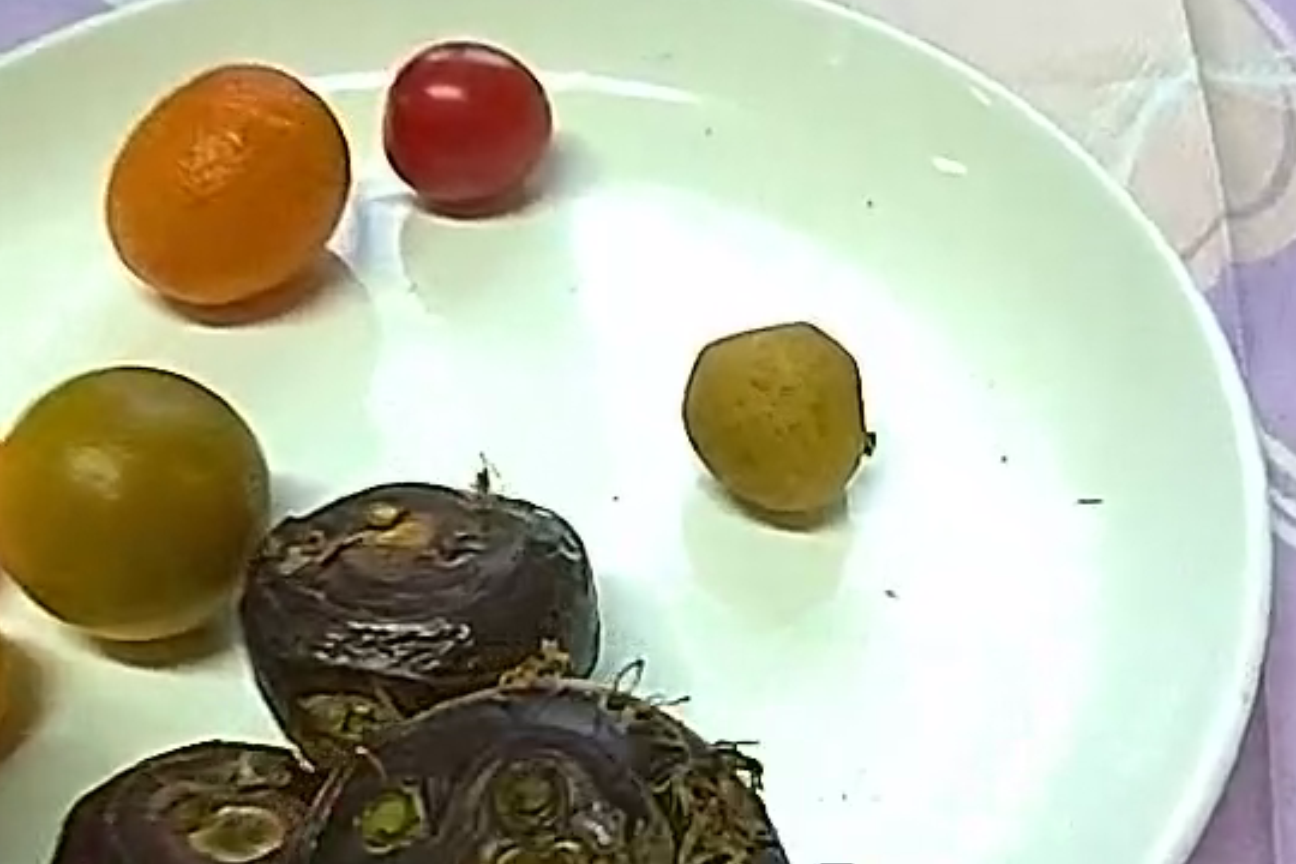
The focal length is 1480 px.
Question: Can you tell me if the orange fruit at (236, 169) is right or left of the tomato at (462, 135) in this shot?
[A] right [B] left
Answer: B

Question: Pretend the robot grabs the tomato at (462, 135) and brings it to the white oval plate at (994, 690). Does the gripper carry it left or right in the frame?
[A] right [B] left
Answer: A

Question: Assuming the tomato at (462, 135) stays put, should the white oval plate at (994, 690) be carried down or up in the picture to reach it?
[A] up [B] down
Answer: A

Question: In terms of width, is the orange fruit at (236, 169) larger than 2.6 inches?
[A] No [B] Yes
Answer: A

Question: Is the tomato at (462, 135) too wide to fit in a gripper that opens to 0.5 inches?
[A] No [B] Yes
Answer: B

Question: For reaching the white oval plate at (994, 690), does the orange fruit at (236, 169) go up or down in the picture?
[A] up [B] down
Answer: B

